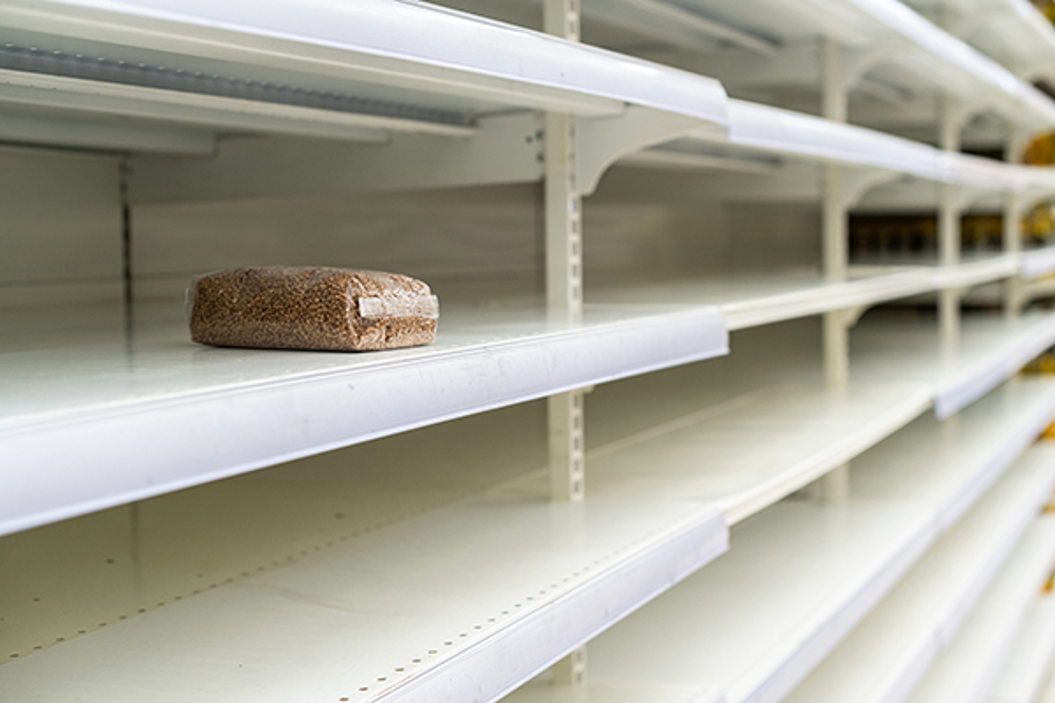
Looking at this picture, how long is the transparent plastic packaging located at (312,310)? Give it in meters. 0.18
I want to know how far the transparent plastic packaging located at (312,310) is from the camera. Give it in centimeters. 120
